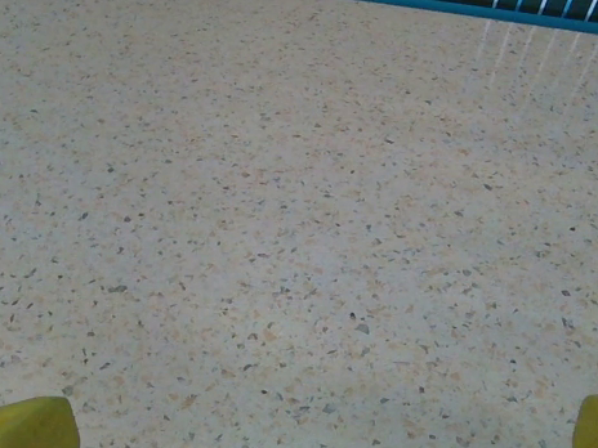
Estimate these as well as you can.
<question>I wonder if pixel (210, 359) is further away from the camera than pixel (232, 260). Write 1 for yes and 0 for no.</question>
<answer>0</answer>
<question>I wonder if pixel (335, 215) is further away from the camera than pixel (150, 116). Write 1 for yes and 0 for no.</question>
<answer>0</answer>
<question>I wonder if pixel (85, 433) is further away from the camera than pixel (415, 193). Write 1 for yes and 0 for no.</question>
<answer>0</answer>
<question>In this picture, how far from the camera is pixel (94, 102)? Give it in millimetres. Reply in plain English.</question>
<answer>Somewhere near 292mm.</answer>
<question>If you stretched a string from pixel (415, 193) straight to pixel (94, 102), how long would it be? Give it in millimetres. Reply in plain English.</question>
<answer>About 187mm, straight-line.</answer>
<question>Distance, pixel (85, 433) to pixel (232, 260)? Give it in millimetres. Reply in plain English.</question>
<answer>The distance is about 86mm.</answer>
